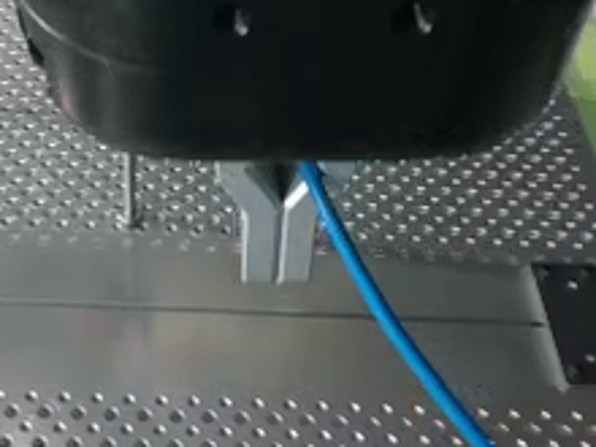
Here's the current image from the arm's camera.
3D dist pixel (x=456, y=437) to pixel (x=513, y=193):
223 millimetres
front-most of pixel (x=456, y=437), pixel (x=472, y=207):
pixel (x=456, y=437)
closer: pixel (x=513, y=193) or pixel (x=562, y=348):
pixel (x=562, y=348)
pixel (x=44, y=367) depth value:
507 millimetres
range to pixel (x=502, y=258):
617 millimetres
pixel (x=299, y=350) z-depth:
542 millimetres
